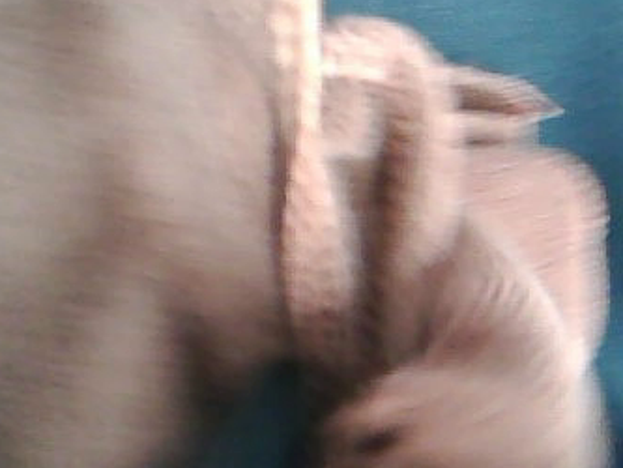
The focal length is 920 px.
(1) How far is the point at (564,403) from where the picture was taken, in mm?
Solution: About 88 mm
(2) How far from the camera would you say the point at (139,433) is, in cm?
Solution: About 11.3 cm
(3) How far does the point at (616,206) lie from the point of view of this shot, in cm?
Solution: About 26.6 cm
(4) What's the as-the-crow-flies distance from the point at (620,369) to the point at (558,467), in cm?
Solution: About 19.9 cm
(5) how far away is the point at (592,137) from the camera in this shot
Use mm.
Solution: About 259 mm
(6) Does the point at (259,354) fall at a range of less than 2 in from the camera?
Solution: No
